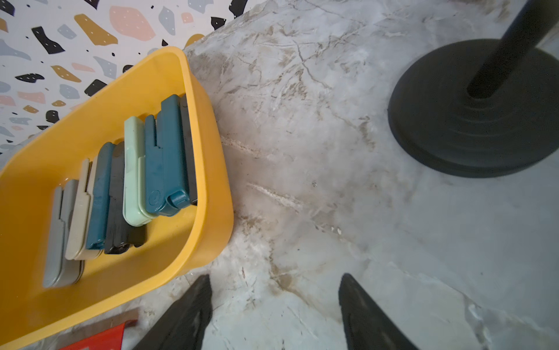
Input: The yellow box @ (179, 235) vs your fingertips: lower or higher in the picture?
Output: The yellow box @ (179, 235) is higher in the picture.
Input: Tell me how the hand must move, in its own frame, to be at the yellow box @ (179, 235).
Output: In the end effector's own frame, reaching the yellow box @ (179, 235) takes a move of 0.113 metres to the left, 0.073 metres down and 0.110 metres forward.
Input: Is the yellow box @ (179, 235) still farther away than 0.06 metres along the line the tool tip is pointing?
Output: Yep
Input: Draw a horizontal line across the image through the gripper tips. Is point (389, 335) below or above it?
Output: Point (389, 335) appears below the gripper tips in the image.
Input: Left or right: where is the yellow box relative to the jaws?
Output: Relative to the gripper, the yellow box is on the left.
